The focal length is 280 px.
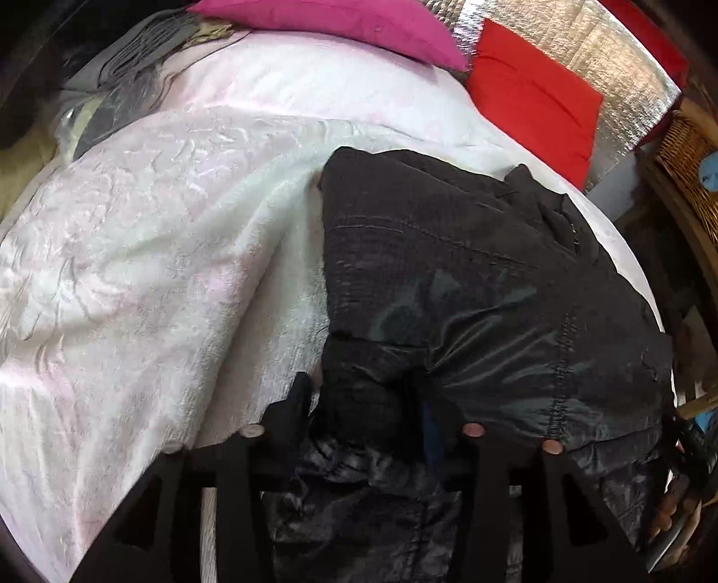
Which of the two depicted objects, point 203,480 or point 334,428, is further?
point 334,428

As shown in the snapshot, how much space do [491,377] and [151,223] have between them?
0.30m

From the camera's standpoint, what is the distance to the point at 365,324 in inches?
5.23

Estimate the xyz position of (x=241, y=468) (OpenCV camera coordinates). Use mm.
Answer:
(-32, 43, 60)

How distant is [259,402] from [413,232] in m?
0.13

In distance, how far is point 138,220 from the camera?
7.69 inches

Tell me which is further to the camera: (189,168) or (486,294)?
(189,168)

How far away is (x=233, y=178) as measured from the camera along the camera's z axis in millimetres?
238

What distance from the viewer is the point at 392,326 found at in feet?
0.43

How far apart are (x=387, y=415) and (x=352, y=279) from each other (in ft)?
0.23

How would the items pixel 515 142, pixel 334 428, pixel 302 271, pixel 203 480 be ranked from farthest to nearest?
pixel 515 142 → pixel 302 271 → pixel 334 428 → pixel 203 480

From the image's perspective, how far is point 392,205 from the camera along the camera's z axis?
161 millimetres

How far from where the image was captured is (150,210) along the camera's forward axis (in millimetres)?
203

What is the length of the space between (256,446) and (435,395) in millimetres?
67

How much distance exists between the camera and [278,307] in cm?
16.8

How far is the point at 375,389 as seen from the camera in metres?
0.12

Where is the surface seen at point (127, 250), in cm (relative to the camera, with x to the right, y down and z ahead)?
(-20.8, -5.2, 17.9)

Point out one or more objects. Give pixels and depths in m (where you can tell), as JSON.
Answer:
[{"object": "bed", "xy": [134, 268], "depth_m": 0.173}, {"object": "magenta pillow", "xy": [340, 22]}]
